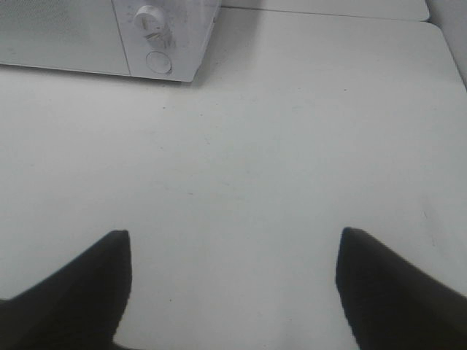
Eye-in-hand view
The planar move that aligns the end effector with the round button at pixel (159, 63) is 4 inches to the left and 1 inch up.
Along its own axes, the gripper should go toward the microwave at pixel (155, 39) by 4 inches to the left and 2 inches up.
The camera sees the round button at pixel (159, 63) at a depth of 20 inches.
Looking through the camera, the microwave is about 19 inches away.
